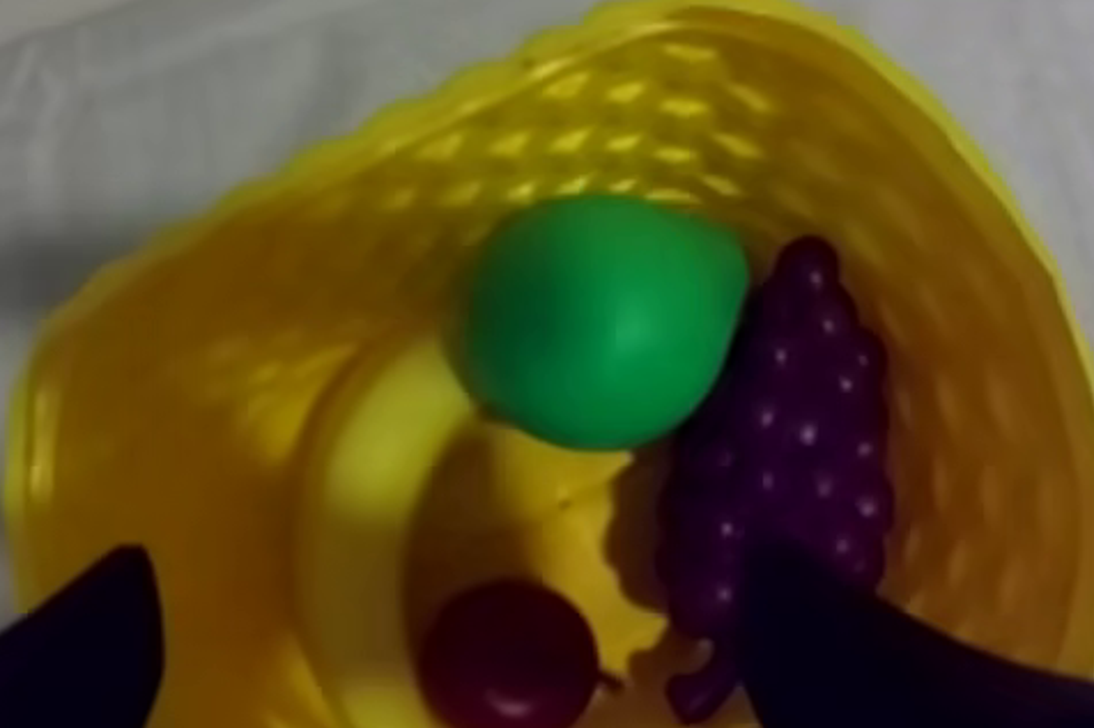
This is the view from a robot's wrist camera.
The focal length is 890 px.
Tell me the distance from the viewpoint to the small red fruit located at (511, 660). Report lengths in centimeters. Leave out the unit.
22.6
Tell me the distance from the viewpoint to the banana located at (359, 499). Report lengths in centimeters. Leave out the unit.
24.2
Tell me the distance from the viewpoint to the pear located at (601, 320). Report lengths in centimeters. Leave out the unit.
20.6
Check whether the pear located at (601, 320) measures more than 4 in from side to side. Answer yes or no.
No.
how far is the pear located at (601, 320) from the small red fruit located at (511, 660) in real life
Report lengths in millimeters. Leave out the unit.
95
